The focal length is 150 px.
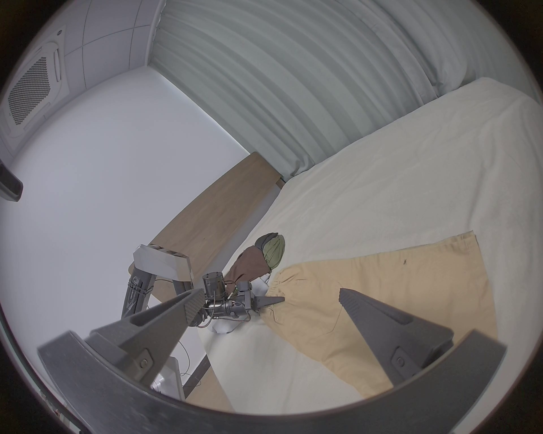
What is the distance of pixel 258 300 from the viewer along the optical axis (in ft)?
1.158

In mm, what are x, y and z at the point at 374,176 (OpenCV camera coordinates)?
(394, -154, 474)

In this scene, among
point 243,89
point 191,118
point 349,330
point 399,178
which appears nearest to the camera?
point 349,330

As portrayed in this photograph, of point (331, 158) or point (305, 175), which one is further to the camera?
point (305, 175)

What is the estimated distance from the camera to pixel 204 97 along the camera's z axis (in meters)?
1.159

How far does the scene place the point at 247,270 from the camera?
1.925ft

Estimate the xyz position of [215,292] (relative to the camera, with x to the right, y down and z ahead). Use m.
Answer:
(-0.150, 0.202, 0.358)

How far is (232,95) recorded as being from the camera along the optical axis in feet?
3.554

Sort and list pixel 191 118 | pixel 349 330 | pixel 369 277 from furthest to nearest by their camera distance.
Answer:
pixel 191 118
pixel 369 277
pixel 349 330

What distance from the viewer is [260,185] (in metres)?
1.371

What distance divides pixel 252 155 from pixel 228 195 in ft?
1.767

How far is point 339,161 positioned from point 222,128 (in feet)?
4.088

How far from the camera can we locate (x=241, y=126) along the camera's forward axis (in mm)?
1272

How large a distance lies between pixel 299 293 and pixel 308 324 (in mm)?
97

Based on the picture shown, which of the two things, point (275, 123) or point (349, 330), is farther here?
point (275, 123)

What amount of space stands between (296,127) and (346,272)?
1207mm

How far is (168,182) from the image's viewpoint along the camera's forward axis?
99.6cm

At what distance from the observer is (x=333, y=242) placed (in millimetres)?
411

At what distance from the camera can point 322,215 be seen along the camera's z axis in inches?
22.34

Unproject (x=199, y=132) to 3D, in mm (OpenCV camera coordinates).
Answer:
(-701, -844, 1241)

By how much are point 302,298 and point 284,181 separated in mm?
1353

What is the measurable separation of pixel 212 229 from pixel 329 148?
3.699 feet
